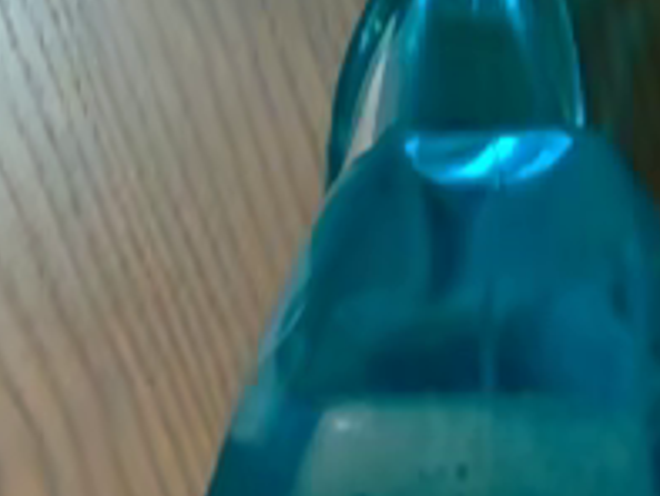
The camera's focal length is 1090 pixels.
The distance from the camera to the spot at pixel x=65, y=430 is 23.5 centimetres.
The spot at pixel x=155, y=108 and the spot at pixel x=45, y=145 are 2.2 centimetres apart.
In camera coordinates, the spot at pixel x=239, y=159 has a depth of 20.3 centimetres.
